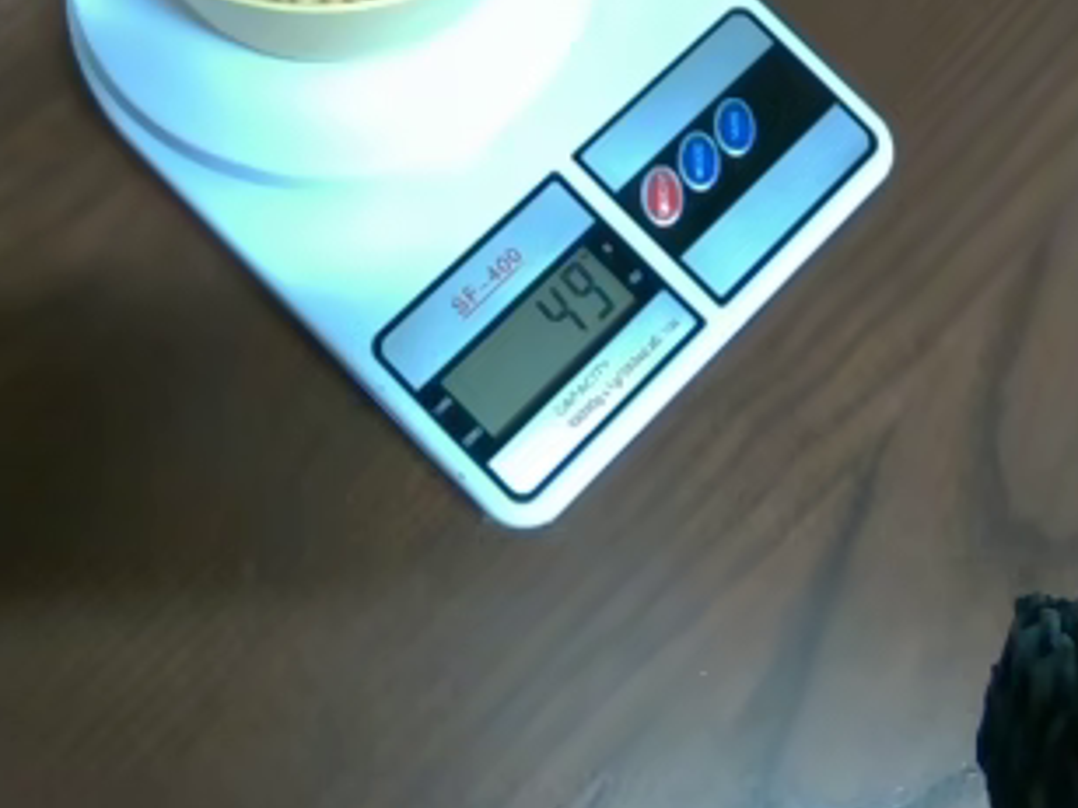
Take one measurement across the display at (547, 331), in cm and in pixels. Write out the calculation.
Actual span ≈ 5.1 cm
Edges: (468, 411), (609, 270)
Span in the image = √((609 − 468)² + (411 − 270)²) = 199 px
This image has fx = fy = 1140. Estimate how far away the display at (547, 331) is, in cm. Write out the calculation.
Distance = focal length × actual span / span in the image = 1140 × 5.1 / 199 = 29.2 cm
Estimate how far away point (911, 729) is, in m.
0.273
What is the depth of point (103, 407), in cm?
29.5
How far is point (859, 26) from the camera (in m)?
0.337
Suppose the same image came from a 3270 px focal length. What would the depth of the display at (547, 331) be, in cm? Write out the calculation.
Distance = focal length × actual span / span in the image = 3270 × 5.1 / 199 = 83.8 cm
